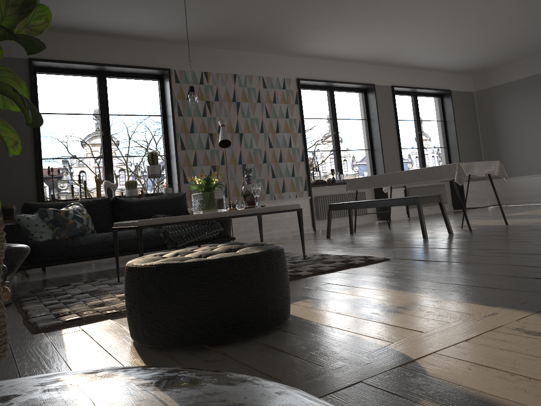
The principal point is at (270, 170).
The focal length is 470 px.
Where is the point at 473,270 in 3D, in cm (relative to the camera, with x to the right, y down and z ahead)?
(124, 61, 286)

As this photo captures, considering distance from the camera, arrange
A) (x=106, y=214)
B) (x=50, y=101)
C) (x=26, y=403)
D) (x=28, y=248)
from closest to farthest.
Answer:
1. (x=26, y=403)
2. (x=28, y=248)
3. (x=106, y=214)
4. (x=50, y=101)

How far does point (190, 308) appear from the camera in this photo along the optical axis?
1769 mm

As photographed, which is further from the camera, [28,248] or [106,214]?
[106,214]

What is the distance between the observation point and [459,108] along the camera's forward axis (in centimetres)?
1033

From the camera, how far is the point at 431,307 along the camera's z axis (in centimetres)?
208

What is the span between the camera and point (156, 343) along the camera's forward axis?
1.81m

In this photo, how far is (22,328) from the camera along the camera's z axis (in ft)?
8.23

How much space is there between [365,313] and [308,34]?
5.60 meters

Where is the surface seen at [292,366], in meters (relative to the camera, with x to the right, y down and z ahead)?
(0.07, 0.63, 1.50)

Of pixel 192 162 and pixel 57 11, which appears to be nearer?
pixel 57 11

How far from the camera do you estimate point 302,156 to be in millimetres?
7873

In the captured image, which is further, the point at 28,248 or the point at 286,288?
the point at 28,248

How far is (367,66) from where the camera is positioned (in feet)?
29.3

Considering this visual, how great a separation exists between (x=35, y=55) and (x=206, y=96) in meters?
2.33

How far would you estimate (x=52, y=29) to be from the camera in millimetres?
5916

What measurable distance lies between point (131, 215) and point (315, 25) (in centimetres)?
370

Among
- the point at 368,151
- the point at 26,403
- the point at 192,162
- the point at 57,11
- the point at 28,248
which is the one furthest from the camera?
the point at 368,151

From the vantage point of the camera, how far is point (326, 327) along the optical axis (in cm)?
192

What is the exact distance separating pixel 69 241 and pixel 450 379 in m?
3.82

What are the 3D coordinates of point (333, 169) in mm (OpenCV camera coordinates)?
(1109, -28, 8278)

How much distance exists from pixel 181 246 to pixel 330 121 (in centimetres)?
463

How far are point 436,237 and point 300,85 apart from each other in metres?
4.15
